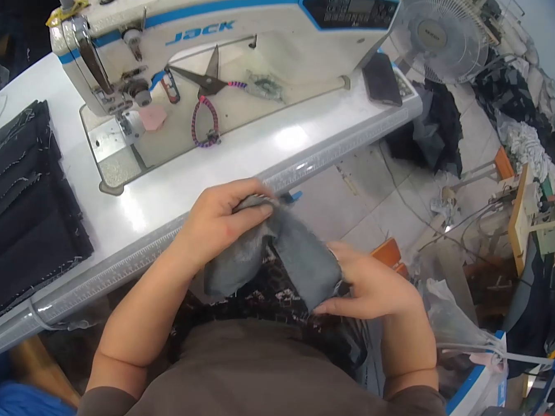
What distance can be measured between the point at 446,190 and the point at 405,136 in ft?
1.425

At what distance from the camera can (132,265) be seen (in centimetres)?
29.7

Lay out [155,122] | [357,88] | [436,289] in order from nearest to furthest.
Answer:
[155,122]
[357,88]
[436,289]

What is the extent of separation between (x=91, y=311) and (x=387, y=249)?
0.780m

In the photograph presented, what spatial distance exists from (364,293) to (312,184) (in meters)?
1.000

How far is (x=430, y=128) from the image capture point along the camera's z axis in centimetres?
97.7

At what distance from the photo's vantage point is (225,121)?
37.1cm

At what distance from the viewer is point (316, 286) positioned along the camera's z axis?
0.260m

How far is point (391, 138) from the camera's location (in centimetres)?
135.1

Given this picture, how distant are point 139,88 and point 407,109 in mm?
544

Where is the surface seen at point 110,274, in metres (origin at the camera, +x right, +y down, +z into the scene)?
(-0.224, 0.090, 0.282)

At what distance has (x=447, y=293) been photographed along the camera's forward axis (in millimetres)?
706

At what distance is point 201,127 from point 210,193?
157 millimetres

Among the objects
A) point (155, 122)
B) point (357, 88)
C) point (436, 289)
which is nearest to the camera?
point (155, 122)

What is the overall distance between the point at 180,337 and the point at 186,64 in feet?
1.506

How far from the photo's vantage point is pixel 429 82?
1.114 metres

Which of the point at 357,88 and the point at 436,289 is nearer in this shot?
the point at 357,88

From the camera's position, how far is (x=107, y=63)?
169mm

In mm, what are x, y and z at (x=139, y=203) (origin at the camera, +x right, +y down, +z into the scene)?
(-185, -8, 305)

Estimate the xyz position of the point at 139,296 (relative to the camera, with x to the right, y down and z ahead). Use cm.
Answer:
(-15.4, 10.1, 24.4)

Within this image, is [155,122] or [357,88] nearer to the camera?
[155,122]

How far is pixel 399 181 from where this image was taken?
1275 mm
